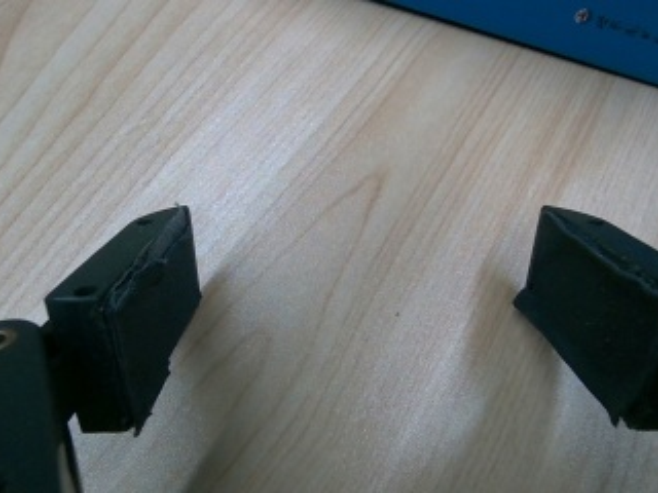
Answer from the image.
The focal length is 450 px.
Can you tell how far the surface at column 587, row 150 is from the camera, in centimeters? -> 11.9 centimeters
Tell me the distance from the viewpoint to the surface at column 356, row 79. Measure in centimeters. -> 12.9 centimeters
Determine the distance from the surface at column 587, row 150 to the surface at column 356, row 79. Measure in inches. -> 2.6 inches
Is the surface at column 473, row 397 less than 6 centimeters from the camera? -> nope
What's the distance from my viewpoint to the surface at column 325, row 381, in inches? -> 3.7 inches
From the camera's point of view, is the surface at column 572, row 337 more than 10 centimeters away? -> nope
